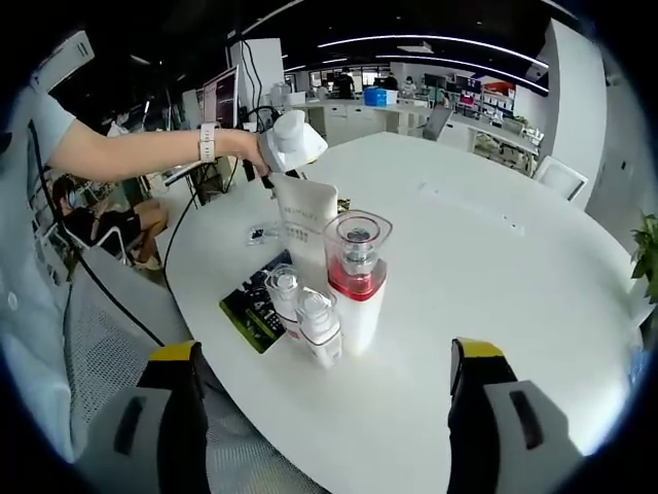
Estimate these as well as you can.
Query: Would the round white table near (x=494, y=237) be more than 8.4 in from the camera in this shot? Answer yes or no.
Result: yes
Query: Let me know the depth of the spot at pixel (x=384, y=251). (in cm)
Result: around 34.9 cm
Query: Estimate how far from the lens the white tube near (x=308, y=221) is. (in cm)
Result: around 15.7 cm
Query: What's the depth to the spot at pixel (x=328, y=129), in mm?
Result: around 2829 mm
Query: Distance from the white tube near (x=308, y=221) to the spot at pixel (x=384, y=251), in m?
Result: around 0.221 m
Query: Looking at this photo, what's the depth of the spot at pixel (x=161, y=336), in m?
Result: around 0.219 m
